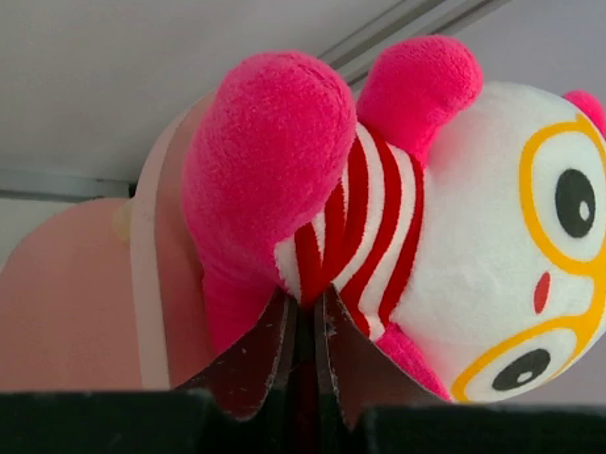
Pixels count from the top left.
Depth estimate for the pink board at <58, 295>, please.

approximately 30.1 cm

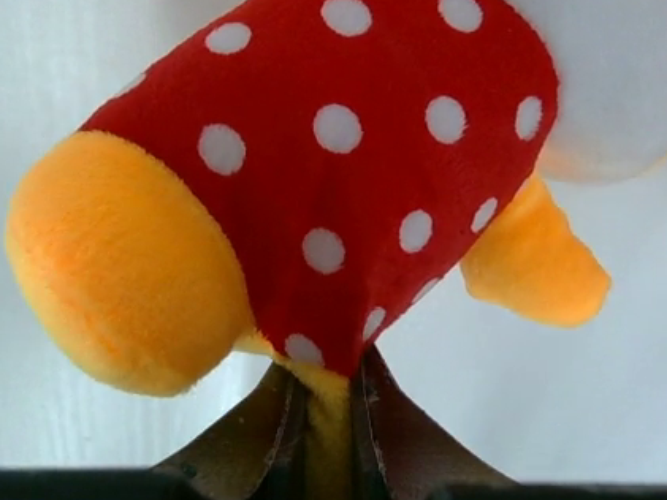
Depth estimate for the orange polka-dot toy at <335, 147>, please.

approximately 9.7 cm

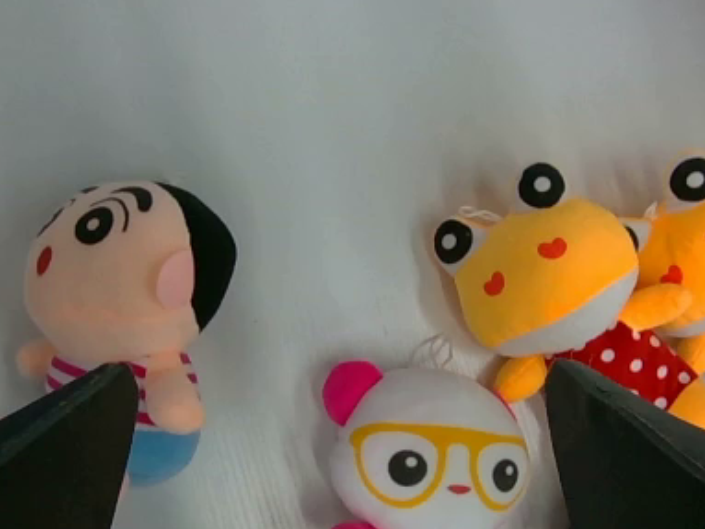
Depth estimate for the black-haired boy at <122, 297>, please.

approximately 34.2 cm

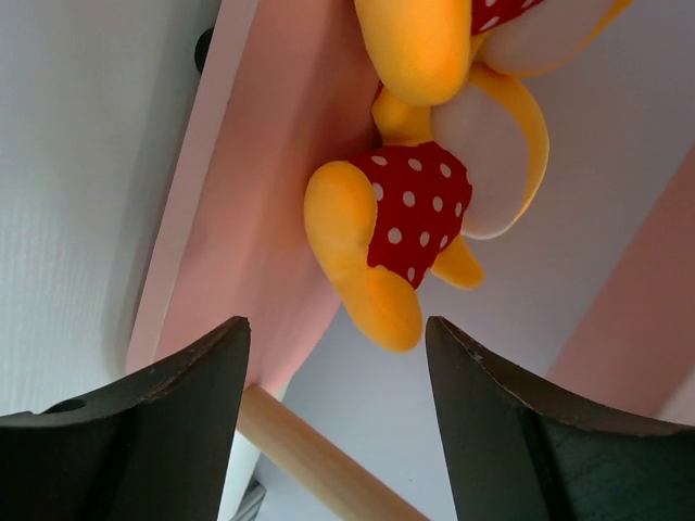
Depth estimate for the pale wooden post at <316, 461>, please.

approximately 24.6 cm

